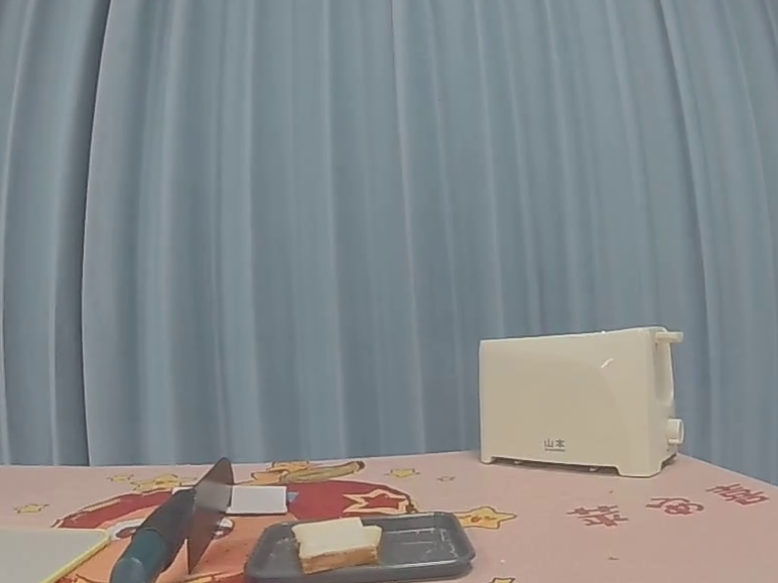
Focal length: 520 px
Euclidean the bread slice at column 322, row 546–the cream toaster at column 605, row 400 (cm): 36
